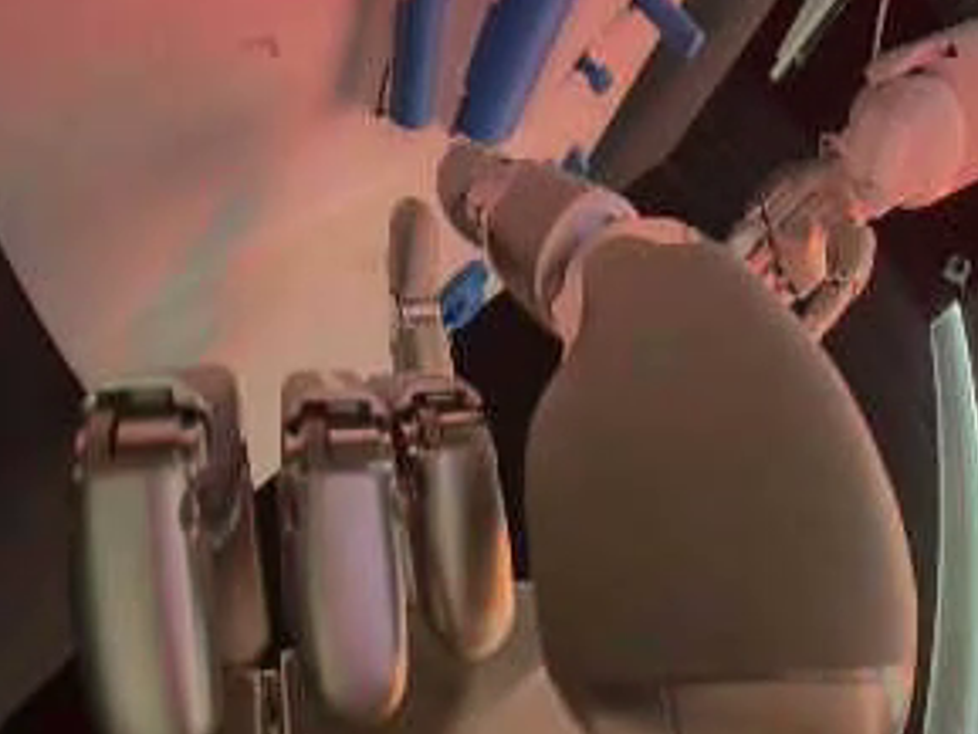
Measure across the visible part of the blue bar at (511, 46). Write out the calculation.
Real size ≈ 2.2 cm
Edges: (482, 33), (544, 61)
Apparent size = sqrt((544 - 482)^2 + (61 - 33)^2) = 68 px
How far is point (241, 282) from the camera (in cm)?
15.4
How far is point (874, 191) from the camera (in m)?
0.290
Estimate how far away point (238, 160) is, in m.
0.118
